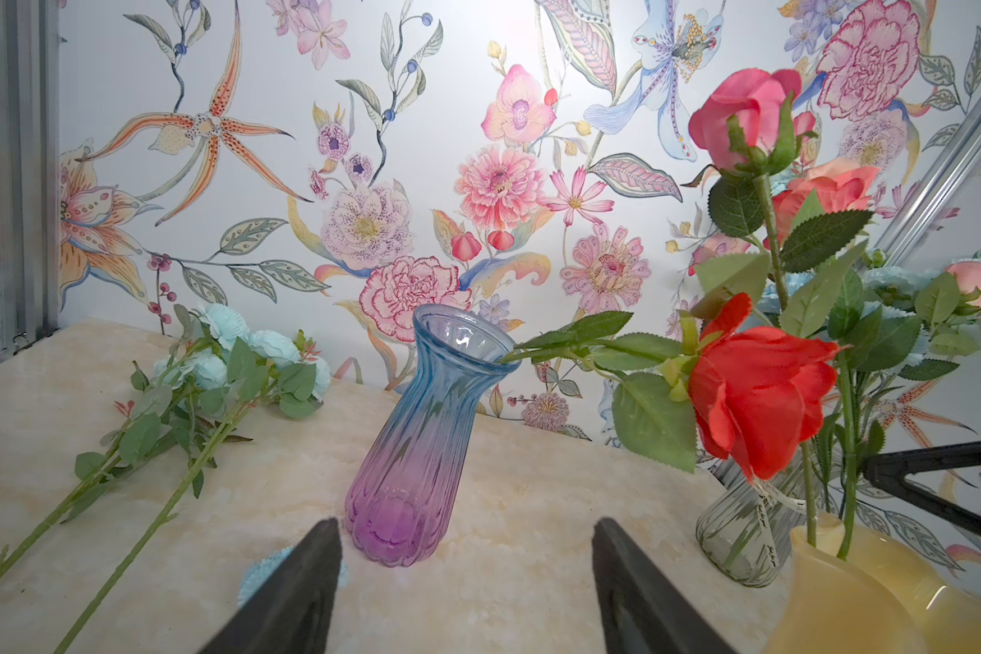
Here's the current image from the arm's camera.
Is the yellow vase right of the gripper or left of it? Right.
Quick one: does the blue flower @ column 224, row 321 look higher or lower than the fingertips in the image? Higher.
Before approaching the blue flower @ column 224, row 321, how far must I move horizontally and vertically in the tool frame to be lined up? 267 mm left and 92 mm down.
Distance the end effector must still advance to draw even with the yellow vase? Approximately 48 mm.
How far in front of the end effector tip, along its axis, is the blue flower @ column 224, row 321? Approximately 311 mm.
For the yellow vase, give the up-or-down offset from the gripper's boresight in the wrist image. 123 mm down.
